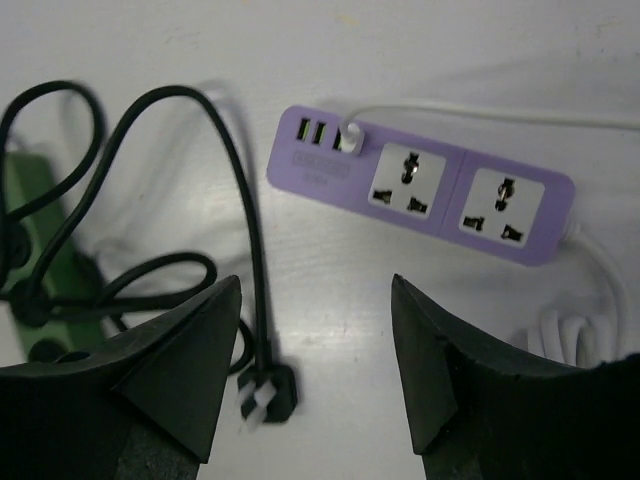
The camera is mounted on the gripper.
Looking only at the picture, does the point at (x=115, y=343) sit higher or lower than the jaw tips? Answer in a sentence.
In the picture, the point at (x=115, y=343) appears lower than the jaw tips.
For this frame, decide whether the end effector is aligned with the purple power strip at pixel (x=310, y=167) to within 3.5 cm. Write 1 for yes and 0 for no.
1
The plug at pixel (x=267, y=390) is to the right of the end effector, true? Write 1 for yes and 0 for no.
0
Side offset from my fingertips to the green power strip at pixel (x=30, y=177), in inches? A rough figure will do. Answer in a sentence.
Lining my fingers up with the green power strip at pixel (x=30, y=177) takes a sideways move of 8 in left.
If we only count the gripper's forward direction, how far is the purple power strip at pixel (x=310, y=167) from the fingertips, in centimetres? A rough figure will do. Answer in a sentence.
Only counting the approach direction, the purple power strip at pixel (x=310, y=167) is forward of the fingertip plane by 9 cm.
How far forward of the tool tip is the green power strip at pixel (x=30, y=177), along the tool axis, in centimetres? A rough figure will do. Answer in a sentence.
Moving straight along its axis, the tool tip reaches the level of the green power strip at pixel (x=30, y=177) after 13 cm.
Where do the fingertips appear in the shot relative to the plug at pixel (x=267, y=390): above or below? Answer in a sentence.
The fingertips appear above the plug at pixel (x=267, y=390) in the shot.
